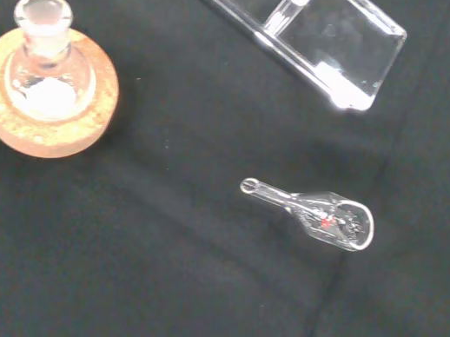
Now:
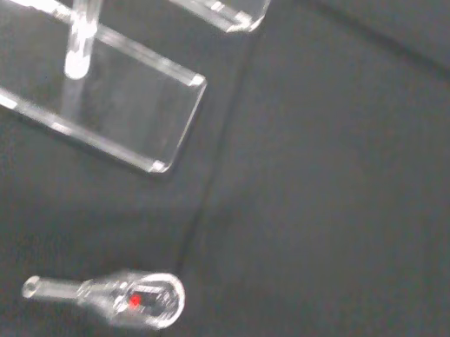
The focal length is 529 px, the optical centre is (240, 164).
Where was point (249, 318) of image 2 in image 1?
[422, 264]
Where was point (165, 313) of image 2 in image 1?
[356, 237]
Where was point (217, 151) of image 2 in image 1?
[408, 102]
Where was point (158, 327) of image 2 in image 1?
[350, 248]
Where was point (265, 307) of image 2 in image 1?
[436, 257]
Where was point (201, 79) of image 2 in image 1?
[402, 31]
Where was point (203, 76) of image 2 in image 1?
[403, 29]
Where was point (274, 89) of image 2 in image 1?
out of view
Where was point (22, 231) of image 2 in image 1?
[240, 134]
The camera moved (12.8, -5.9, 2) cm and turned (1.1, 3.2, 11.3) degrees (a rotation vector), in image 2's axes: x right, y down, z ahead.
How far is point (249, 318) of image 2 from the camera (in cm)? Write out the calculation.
In image 1: (422, 264)
Lens distortion: small
Corrected for the turn = (422, 264) rotated by (-1.1, -3.2, -11.3) degrees = (407, 238)
Disparity in x = 407 - 249 = 158 px
Pixels from centre = 407 - 240 = 167 px
Depth = (focal length * move right - pixels from centre * move ahead) / disparity = (529 * 12.8 - 167 * 2) / 158 = (6771.2 - 334) / 158 = 6437.2 / 158 = 40.7 cm
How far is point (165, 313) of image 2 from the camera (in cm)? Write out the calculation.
In image 1: (356, 237)
Lens distortion: small
Corrected for the turn = (356, 237) rotated by (-1.1, -3.2, -11.3) degrees = (339, 225)
Disparity in x = 339 - 165 = 174 px
Pixels from centre = 339 - 240 = 99 px
Depth = (focal length * move right - pixels from centre * move ahead) / disparity = (529 * 12.8 - 99 * 2) / 174 = (6771.2 - 198) / 174 = 6573.2 / 174 = 37.8 cm
